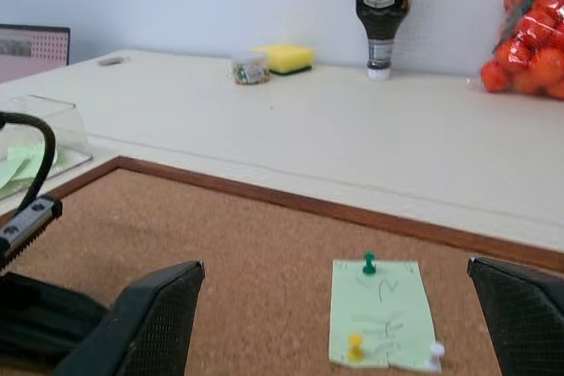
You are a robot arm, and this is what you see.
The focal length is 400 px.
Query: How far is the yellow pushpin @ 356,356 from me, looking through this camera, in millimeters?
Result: 183 mm
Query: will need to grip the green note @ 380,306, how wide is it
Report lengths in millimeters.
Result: 51 mm
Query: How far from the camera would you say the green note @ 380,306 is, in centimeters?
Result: 20.7 cm
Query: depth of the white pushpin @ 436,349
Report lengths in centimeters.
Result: 18.1 cm
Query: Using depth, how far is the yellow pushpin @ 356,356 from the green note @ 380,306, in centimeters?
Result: 3.5 cm
